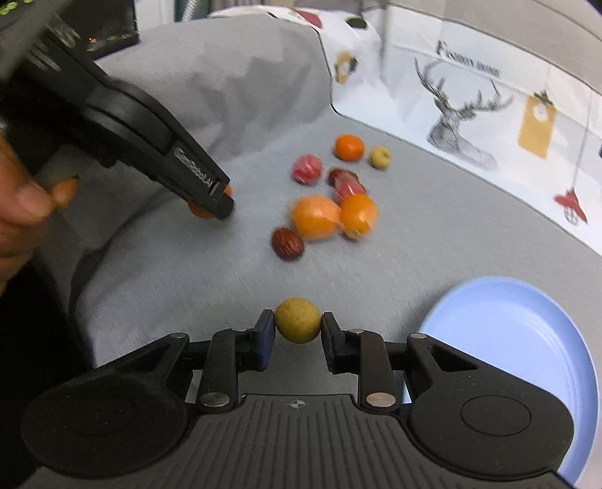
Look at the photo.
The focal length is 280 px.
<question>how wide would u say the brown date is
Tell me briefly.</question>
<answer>Best guess: 3.1cm.</answer>
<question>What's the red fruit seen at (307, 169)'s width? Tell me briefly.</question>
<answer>Probably around 3.2cm.</answer>
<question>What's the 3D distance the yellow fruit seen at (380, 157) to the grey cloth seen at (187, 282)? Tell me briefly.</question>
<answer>Looks like 25.3cm.</answer>
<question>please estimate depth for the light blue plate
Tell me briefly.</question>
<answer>Around 17.2cm.</answer>
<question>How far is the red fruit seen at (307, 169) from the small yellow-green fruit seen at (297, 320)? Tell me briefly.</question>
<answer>Looks like 19.1cm.</answer>
